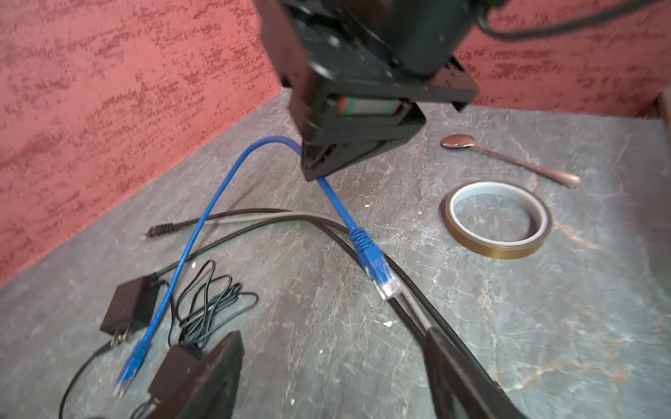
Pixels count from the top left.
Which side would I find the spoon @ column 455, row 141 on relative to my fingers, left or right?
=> right
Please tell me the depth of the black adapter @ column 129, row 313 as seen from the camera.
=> 24.2 centimetres
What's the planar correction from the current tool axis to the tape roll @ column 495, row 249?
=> right by 15.2 centimetres, then down by 4.2 centimetres
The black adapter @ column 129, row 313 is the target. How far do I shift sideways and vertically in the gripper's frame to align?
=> left by 20.7 centimetres, then down by 11.2 centimetres
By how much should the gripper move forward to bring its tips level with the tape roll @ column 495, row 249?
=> 11.5 centimetres
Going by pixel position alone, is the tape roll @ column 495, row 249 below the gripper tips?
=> no
